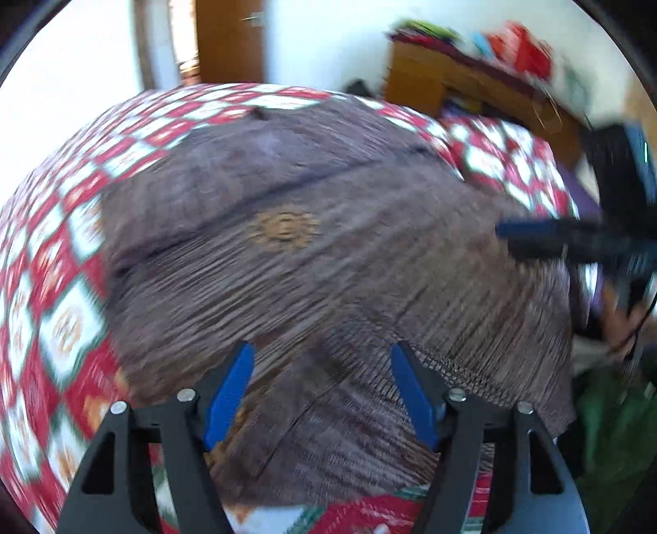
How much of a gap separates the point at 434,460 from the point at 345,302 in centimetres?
12.0

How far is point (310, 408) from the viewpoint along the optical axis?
0.426 ft

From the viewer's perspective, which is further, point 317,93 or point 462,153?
point 317,93

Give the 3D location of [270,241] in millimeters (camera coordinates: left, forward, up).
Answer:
(39, 189, 30)

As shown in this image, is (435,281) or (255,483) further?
(435,281)

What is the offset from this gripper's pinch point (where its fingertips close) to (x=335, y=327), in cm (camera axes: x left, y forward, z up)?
(-0.9, 2.6, 0.6)

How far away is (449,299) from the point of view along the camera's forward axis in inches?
6.69

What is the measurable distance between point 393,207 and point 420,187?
0.057 m

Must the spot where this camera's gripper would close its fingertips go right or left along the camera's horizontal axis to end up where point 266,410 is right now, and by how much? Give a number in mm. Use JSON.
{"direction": "left", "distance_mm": 31}

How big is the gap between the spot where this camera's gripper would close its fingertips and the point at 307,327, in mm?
26

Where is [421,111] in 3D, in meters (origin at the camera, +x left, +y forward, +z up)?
(-0.524, 1.020, 0.885)

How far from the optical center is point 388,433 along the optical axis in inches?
4.87

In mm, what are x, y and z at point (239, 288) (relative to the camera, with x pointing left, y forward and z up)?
(56, 166, -5)

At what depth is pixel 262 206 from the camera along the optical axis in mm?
210

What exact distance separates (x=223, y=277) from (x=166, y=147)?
0.305 m

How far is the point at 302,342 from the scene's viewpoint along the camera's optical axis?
5.90 inches

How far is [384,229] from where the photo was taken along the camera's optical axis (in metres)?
0.204

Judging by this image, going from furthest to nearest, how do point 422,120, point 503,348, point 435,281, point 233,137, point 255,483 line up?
1. point 422,120
2. point 233,137
3. point 435,281
4. point 503,348
5. point 255,483

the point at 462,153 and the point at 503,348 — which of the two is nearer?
the point at 503,348

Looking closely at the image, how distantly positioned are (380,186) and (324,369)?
0.184 meters

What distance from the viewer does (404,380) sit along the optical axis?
0.298ft

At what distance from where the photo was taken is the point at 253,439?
117mm

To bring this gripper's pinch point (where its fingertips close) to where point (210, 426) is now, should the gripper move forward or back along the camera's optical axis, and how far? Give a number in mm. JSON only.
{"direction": "back", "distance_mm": 70}

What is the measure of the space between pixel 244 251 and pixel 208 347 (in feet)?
0.252

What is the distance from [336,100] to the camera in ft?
1.094

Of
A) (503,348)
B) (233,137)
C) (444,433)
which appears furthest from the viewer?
(233,137)

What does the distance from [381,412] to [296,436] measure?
5.1cm
